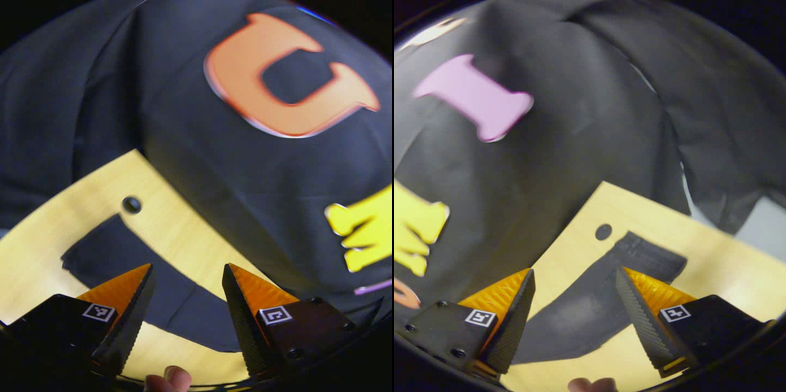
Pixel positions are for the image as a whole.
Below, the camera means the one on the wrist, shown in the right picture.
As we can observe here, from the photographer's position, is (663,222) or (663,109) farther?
(663,109)

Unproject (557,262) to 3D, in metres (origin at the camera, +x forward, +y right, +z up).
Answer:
(0.515, -0.100, -0.241)

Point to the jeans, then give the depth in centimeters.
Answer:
(599, 305), 32.4 centimeters

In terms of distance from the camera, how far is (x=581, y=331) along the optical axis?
29.1 cm

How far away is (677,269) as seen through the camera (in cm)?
28.3

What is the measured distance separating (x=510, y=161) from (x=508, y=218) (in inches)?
7.41

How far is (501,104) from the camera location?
0.360 m

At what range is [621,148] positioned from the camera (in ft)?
1.930

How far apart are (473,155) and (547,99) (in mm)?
265

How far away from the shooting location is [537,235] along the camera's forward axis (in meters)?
0.542

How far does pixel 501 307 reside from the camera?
0.068 metres

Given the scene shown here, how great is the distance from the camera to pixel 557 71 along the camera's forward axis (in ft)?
1.294

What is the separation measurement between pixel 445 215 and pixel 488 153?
0.235 metres

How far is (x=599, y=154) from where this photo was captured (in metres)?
0.565

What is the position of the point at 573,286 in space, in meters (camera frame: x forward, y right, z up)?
(0.410, -0.041, -0.276)

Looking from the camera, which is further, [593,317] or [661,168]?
[661,168]

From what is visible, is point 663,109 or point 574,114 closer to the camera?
point 574,114

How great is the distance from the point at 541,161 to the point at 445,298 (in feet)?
2.403
